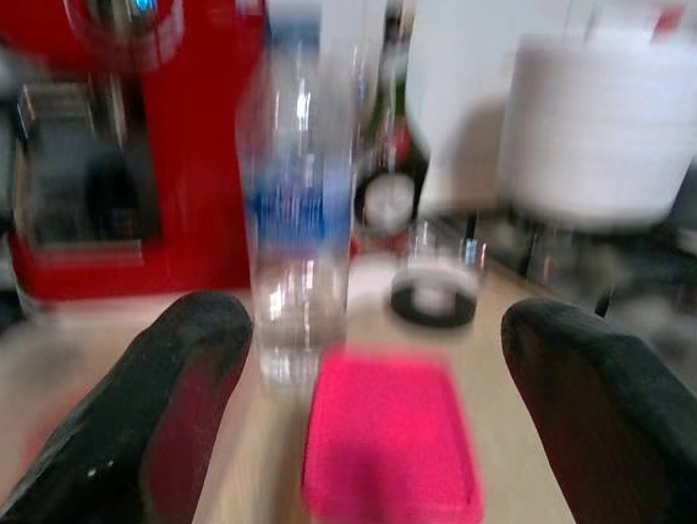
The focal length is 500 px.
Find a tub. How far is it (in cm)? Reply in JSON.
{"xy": [391, 457], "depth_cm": 18.6}
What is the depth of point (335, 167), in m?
0.263
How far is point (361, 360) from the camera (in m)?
0.236
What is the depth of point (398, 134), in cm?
51.6
